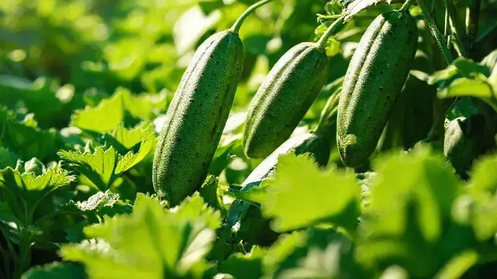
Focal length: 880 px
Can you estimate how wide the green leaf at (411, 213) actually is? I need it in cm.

The width across the green leaf at (411, 213) works out to 6.7 centimeters.

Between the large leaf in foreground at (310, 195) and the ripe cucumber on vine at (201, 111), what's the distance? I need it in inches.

The large leaf in foreground at (310, 195) and the ripe cucumber on vine at (201, 111) are 5.4 inches apart.

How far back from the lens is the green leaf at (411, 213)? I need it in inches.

Along the camera's viewing axis, the green leaf at (411, 213) is 18.3 inches out.

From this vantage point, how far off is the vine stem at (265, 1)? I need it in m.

The vine stem at (265, 1) appears at a camera distance of 0.658 meters.

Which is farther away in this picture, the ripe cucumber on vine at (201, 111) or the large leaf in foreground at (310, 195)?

Of the ripe cucumber on vine at (201, 111) and the large leaf in foreground at (310, 195), the one with the larger depth is the ripe cucumber on vine.

